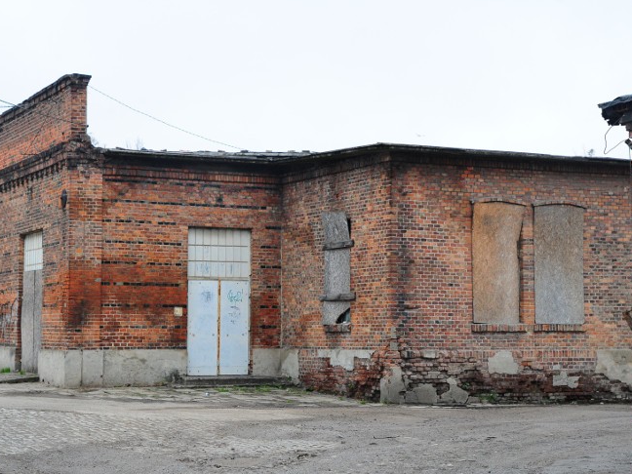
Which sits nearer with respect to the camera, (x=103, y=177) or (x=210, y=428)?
(x=210, y=428)

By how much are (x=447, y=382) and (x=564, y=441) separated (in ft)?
16.9

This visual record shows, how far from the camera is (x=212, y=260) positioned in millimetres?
20295

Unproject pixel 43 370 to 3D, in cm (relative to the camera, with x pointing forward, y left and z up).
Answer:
(1996, 586, -286)

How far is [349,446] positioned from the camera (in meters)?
12.1

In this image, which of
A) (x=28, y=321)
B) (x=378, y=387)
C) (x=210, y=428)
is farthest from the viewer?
(x=28, y=321)

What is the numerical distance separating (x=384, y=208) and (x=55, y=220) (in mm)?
7185

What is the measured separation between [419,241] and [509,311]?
2.31 m

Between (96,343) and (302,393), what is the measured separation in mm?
4361

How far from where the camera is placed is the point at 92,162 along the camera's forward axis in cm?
1929

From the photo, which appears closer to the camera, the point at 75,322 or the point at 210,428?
the point at 210,428

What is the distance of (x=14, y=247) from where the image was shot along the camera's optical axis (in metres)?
22.2

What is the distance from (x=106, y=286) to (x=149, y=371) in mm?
1989

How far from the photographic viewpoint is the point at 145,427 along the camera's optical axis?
13.3 meters

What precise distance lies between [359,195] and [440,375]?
380 centimetres

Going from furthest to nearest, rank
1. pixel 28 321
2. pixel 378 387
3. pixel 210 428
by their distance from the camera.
pixel 28 321
pixel 378 387
pixel 210 428

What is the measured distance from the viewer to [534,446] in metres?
12.2

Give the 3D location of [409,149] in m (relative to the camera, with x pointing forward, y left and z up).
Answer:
(17.68, -1.75, 1.64)

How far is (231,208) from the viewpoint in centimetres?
2035

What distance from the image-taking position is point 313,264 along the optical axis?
19.6m

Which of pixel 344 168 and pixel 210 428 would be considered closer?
pixel 210 428

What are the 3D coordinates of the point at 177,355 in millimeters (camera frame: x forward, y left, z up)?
(19749, 2945, -2511)

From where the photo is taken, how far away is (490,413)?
16301 millimetres
